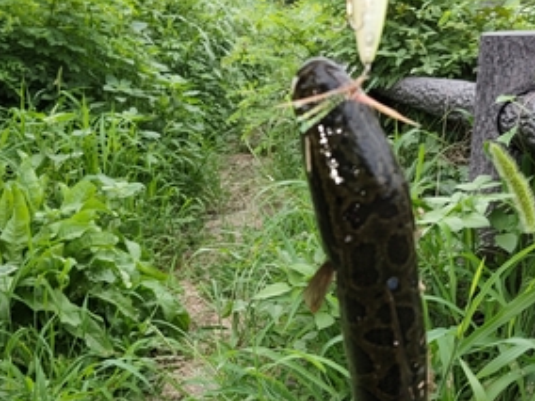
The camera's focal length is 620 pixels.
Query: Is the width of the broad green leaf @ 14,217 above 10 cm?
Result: No.
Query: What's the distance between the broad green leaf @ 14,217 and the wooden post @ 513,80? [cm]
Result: 130.8 cm.
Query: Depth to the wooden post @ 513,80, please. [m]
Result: 1.352 m.
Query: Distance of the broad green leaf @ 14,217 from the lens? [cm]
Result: 169.5 cm.
